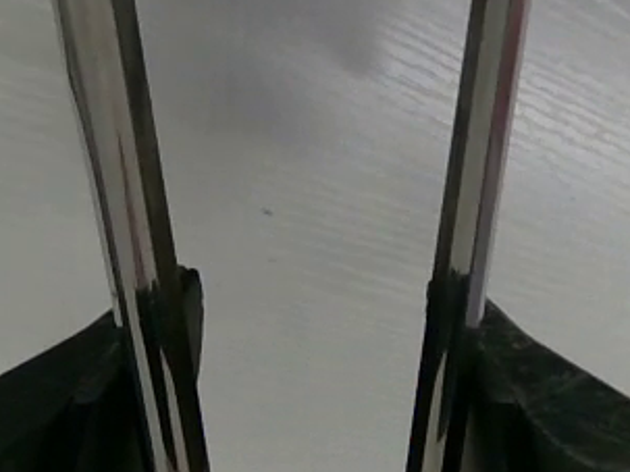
Q1. Estimate the distance between the camera and the point at (x=312, y=458). Tell me briefly.
A1. Roughly 10 in.

Q2. Estimate the distance between the camera and the point at (x=562, y=439). Tell me briefly.
A2. Roughly 3 in.

Q3. Estimate the distance between the camera and the point at (x=358, y=408). Tell me briefly.
A3. Roughly 9 in.

Q4. Estimate the distance between the camera and the point at (x=113, y=408). Tell me briefly.
A4. Roughly 3 in.

Q5. Estimate the distance between the camera and the point at (x=325, y=15). Tell me briefly.
A5. Roughly 6 in.

